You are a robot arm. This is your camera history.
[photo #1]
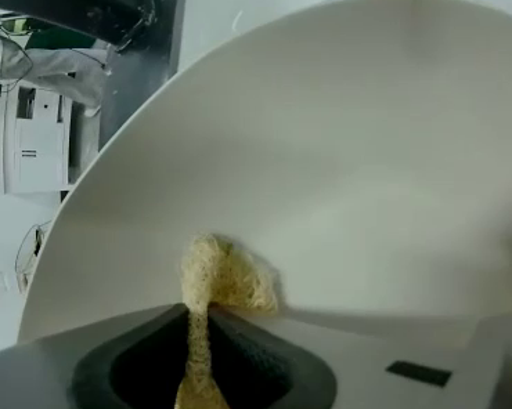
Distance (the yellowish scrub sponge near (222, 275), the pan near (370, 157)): 110 millimetres.
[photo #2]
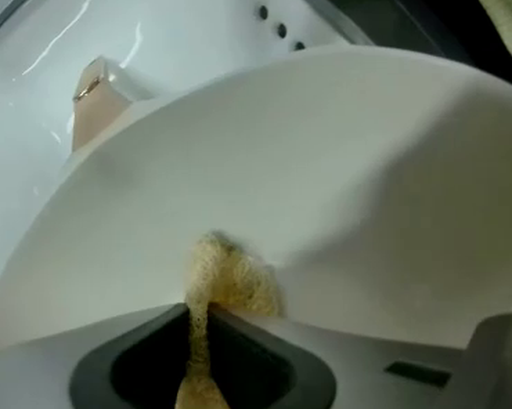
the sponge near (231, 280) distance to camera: 122 millimetres.
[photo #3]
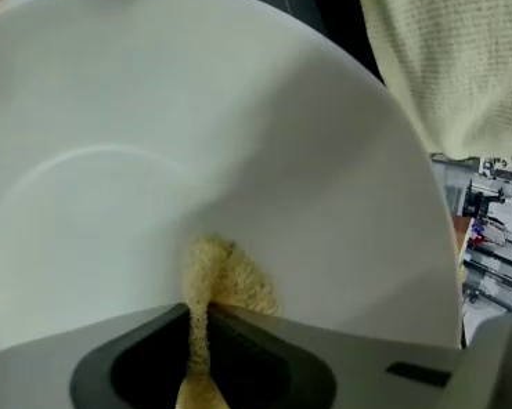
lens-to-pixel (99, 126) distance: 93 millimetres.
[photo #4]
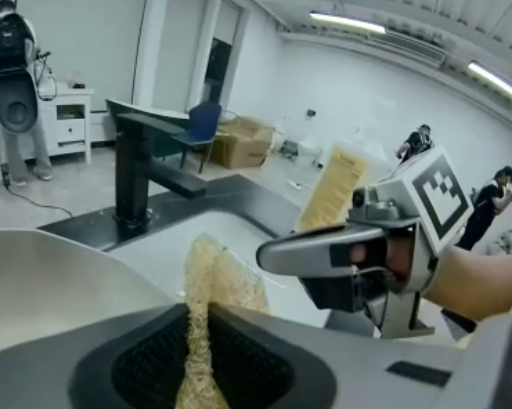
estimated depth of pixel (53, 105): 1227 millimetres.
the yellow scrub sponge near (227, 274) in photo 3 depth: 118 millimetres.
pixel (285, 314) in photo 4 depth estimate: 304 millimetres.
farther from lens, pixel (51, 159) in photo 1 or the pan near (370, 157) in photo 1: Pixel (51, 159) in photo 1.
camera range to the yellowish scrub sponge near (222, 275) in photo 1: 117 millimetres.
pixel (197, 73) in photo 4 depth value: 3045 millimetres.
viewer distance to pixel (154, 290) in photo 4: 249 millimetres.
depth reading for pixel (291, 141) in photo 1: 123 millimetres.
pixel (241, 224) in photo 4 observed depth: 472 millimetres.
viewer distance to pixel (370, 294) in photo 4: 195 millimetres.
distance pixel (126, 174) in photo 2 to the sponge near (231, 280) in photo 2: 88 millimetres.
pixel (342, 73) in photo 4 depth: 3834 millimetres.
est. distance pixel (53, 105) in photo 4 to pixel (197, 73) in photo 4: 2382 millimetres.
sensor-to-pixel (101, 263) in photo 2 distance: 100 millimetres.
